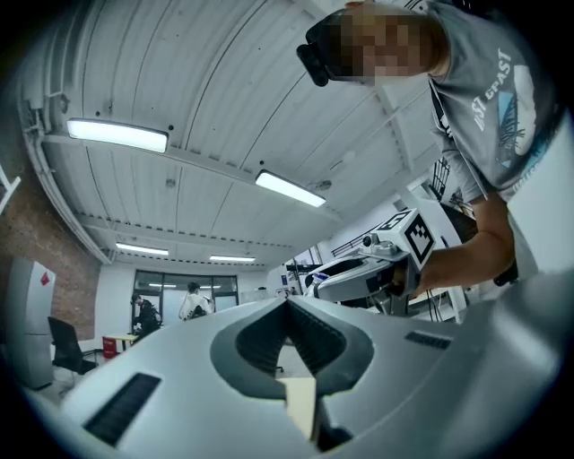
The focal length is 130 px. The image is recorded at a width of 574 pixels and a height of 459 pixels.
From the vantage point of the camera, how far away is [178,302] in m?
3.269

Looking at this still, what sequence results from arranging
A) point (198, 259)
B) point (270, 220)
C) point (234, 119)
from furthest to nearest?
point (198, 259) → point (270, 220) → point (234, 119)

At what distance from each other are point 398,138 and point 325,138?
1425mm

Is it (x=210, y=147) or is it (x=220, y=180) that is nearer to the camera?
(x=210, y=147)

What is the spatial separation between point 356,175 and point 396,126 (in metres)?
1.107

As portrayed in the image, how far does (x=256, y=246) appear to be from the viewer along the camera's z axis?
12.795 ft

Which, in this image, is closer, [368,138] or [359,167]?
[368,138]

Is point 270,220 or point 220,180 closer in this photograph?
point 220,180

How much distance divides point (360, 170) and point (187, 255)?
4887 mm

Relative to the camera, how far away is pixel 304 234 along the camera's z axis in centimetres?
403.6

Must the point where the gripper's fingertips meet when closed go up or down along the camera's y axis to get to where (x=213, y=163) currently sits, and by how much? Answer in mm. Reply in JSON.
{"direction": "up", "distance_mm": 856}

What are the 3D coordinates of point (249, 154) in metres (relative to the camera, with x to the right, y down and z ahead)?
(-0.475, -0.959, 1.579)

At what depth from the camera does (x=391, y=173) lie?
245.4 centimetres

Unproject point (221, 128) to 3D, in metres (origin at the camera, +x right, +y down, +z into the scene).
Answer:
(-0.710, -1.106, 1.201)

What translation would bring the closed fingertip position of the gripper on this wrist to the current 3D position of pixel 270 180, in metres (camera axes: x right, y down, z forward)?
(-0.205, -0.638, 1.459)

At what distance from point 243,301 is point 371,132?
221.49 inches

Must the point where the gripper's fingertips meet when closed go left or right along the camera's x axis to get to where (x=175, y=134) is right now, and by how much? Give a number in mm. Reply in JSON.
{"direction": "left", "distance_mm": 1241}

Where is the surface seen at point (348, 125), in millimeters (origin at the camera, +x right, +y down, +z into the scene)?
(816, -1382, 1442)

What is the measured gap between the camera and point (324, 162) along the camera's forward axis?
1.947m

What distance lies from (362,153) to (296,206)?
5.175 feet

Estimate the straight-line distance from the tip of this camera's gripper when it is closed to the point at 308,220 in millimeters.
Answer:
3337

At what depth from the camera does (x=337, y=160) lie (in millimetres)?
1943

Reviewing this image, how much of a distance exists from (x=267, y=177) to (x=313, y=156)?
2.671 ft

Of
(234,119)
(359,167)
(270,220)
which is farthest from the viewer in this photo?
(270,220)

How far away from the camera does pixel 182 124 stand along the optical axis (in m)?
1.000

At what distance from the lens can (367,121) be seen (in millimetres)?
1403

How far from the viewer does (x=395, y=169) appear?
238.1 cm
